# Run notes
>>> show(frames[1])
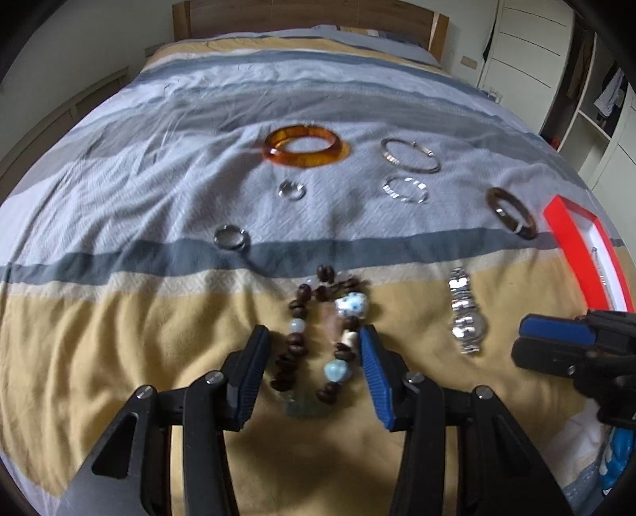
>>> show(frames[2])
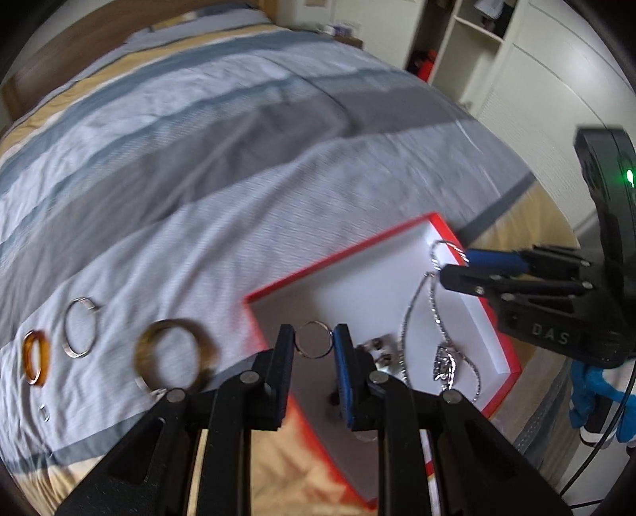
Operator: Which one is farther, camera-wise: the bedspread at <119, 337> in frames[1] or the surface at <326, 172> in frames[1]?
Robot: It's the surface at <326, 172> in frames[1].
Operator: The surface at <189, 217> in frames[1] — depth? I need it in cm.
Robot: Roughly 14.7 cm.
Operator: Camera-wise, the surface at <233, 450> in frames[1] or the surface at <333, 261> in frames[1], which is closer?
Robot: The surface at <233, 450> in frames[1] is in front.
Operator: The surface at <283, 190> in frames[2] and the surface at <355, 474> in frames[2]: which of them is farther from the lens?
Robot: The surface at <283, 190> in frames[2] is farther.
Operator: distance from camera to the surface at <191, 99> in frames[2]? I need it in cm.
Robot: It's 35.1 cm away.
